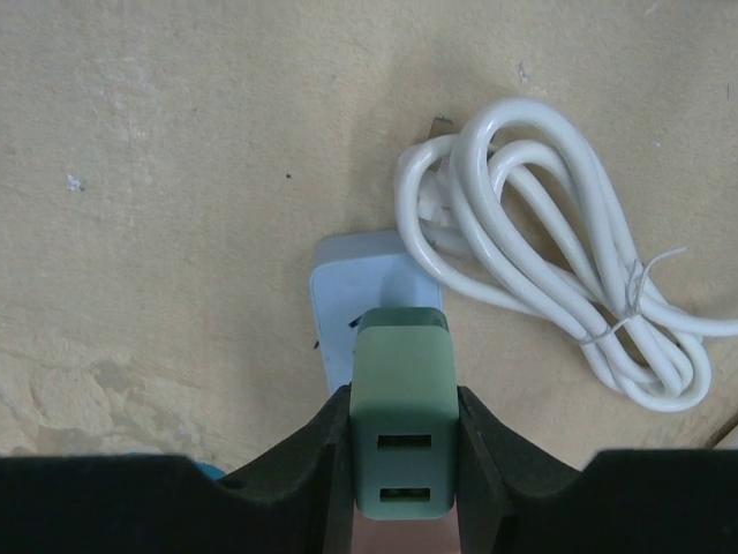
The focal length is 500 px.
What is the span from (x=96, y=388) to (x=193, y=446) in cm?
4.8

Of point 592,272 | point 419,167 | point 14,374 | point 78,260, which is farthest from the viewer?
point 14,374

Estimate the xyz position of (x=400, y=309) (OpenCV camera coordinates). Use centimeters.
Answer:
(0.9, 1.0, 14.6)

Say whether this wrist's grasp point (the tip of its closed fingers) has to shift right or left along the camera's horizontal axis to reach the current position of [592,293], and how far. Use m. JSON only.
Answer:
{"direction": "right", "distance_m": 0.068}

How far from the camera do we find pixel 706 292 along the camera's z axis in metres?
0.205

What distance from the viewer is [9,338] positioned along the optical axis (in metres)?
0.200

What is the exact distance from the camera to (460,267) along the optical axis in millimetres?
169

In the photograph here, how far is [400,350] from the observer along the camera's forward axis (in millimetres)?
127

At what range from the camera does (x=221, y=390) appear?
21.6 cm

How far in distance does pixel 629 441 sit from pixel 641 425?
12 millimetres

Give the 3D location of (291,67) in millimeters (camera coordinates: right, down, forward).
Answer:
(-24, -65, 159)

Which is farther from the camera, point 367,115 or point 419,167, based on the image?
point 367,115

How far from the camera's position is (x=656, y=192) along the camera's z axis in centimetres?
18.3

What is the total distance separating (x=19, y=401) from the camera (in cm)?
21.3

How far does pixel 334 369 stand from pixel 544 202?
9.1 centimetres

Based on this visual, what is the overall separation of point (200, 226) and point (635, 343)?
165 millimetres

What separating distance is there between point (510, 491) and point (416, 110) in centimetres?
15.2

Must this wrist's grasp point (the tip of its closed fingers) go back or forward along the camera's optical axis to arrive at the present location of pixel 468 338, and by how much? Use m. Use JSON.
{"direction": "forward", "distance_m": 0.063}

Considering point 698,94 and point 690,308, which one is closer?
point 698,94

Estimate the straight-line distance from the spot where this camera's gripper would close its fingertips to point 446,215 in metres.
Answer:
0.048

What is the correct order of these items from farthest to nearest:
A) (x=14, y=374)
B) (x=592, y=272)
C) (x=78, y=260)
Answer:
(x=14, y=374), (x=78, y=260), (x=592, y=272)

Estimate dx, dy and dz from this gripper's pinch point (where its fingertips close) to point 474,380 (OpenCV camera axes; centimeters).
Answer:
(3.6, 1.8, 7.3)

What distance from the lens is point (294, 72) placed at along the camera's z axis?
0.525 ft

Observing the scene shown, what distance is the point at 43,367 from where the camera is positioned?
0.677 ft

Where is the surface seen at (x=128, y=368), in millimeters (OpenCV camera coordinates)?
(-96, 37, 209)

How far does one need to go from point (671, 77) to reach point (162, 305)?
0.660 feet

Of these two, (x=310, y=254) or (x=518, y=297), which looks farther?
(x=310, y=254)
